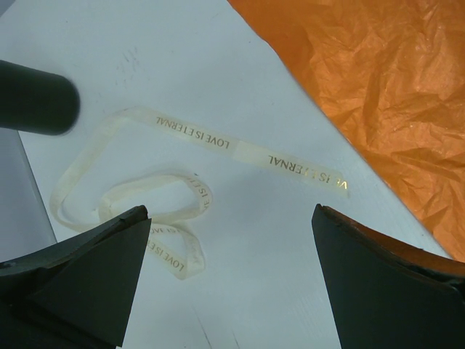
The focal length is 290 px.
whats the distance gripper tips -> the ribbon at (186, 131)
About 0.257 meters.
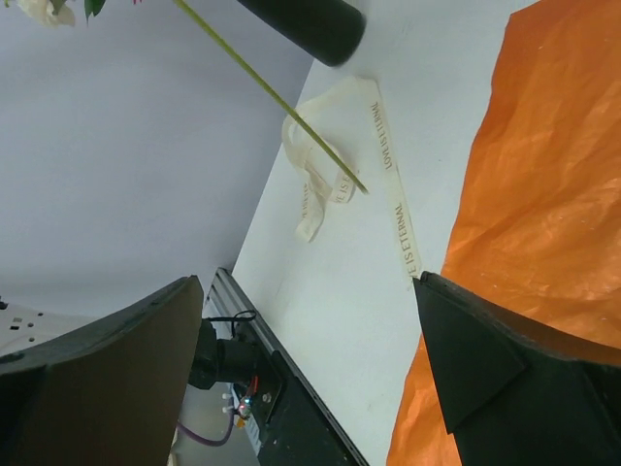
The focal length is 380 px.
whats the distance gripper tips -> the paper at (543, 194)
About 0.236 meters.
